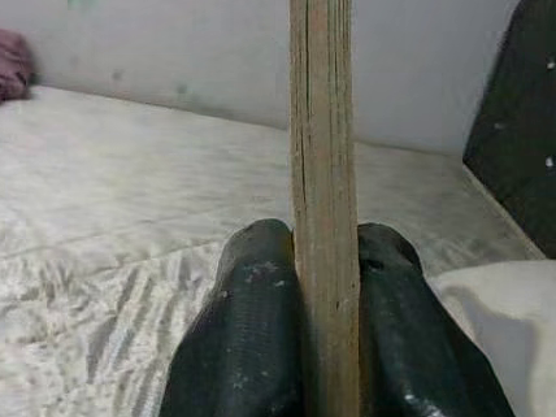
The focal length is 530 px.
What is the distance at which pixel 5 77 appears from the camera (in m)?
1.316

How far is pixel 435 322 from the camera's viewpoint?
0.066 metres

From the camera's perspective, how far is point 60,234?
2.769ft

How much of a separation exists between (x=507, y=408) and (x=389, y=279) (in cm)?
2.1

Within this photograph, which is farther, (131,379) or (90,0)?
(90,0)

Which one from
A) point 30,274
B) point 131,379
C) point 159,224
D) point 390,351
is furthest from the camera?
point 159,224

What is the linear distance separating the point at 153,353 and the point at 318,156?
0.620 m

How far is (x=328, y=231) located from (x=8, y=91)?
1440 mm

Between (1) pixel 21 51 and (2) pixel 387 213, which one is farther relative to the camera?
(1) pixel 21 51

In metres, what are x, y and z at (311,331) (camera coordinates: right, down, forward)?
(0.004, 0.017, 0.070)

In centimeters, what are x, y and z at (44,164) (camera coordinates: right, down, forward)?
(-46.5, -8.8, 105.3)

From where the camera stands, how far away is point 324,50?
0.080m

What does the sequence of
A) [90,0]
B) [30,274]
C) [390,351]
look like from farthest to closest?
1. [90,0]
2. [30,274]
3. [390,351]

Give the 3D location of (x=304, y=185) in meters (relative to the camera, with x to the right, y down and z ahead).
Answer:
(0.004, -0.003, 0.077)

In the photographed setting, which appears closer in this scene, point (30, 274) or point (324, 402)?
point (324, 402)

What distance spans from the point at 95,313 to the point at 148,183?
0.409m

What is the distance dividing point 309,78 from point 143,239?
32.59 inches

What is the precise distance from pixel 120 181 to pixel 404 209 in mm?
609

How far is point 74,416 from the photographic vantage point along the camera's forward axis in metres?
0.549

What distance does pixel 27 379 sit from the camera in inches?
22.83

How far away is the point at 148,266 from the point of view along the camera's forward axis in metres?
0.809

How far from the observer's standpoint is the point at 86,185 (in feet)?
3.297

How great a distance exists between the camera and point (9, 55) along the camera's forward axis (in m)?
1.379
